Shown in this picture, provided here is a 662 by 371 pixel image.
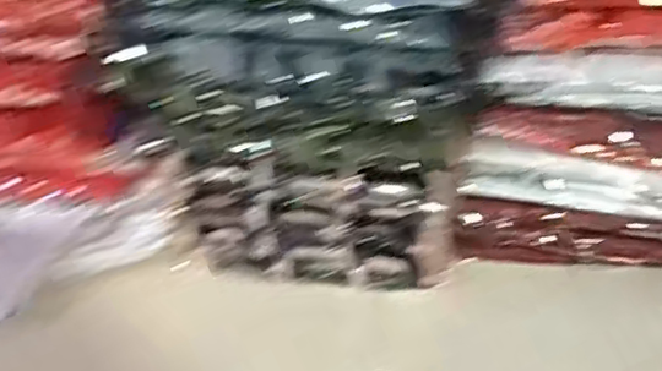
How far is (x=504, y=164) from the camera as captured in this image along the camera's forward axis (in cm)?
62.1

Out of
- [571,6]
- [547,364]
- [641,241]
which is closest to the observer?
[571,6]

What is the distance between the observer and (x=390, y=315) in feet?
2.102

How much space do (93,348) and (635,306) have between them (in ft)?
1.396

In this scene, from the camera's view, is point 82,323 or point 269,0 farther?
point 82,323

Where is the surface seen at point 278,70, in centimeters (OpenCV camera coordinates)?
(-3.4, -7.9, 56.0)

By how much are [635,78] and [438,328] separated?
0.806 ft

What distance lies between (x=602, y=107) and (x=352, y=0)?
206 mm

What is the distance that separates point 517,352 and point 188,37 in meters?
0.331

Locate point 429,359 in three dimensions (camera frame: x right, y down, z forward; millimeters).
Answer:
(78, 137, 623)

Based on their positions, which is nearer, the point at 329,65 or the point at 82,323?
the point at 329,65

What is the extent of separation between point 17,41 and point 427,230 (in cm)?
31.7

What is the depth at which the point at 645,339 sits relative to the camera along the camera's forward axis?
1.968 ft

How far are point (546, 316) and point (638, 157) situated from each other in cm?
14.7

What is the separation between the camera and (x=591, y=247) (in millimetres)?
661

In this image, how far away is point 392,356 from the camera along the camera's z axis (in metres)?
0.630

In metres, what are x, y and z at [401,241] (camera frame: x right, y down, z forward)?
(0.057, 0.045, 0.641)

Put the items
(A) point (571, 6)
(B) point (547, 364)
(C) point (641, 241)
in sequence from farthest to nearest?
(C) point (641, 241) → (B) point (547, 364) → (A) point (571, 6)

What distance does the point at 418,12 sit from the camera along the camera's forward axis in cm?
53.1

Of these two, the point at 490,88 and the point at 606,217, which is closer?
the point at 490,88

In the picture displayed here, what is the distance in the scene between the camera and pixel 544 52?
0.546m

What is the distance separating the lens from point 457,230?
0.670 m

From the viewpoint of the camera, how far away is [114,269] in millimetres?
674
